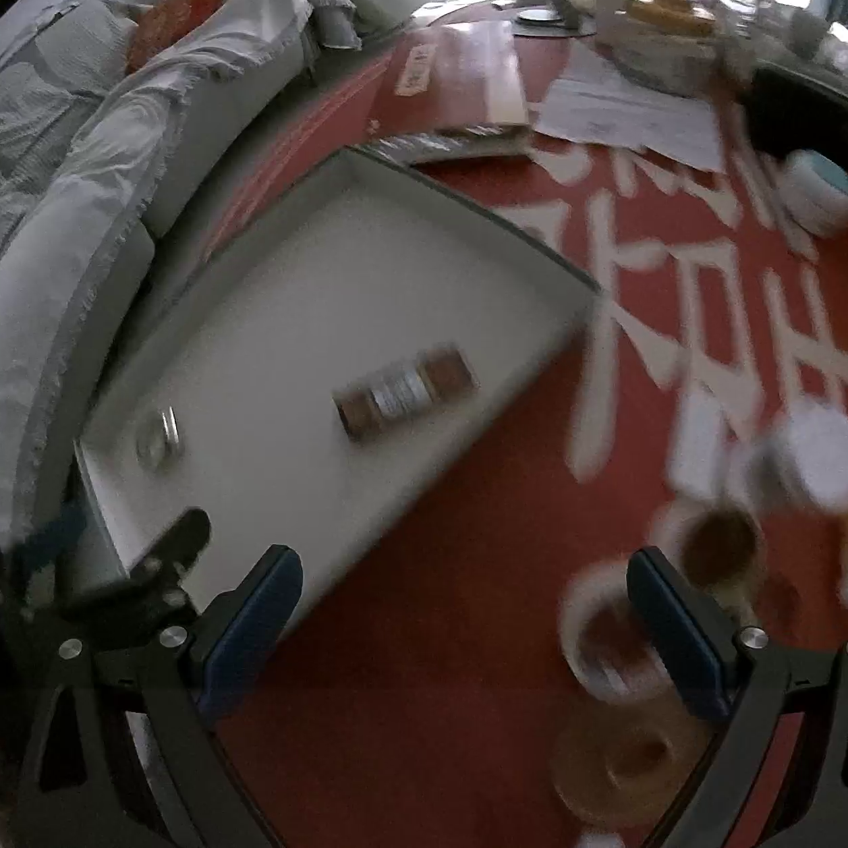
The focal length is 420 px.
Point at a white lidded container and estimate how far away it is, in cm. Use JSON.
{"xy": [821, 454], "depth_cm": 10.8}
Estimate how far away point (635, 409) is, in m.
0.191
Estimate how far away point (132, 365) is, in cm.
20.9
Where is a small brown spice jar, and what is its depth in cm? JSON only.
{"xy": [406, 390], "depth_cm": 19.3}
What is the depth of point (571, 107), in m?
0.251
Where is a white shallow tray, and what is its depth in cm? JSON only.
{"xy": [244, 484], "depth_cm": 20.1}
